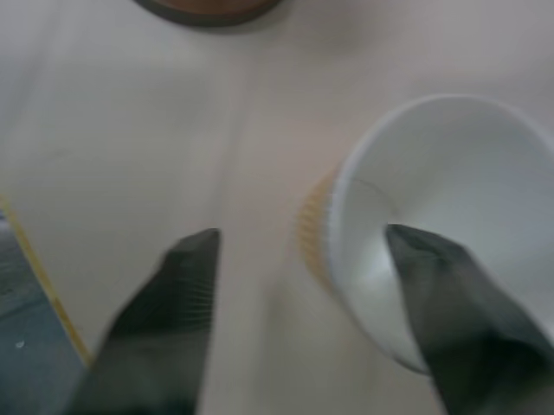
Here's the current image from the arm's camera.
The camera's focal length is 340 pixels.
- closest between point (144, 154) and point (181, 279): Point (181, 279).
- point (315, 93) ↔ point (144, 154) distance: 9 centimetres.
- measured depth of point (315, 93): 18 centimetres.
- distance from camera to point (283, 292): 16 centimetres.
- point (190, 190) distance to camera: 16 centimetres.
- spatial distance point (181, 279) to point (72, 259): 11 centimetres.
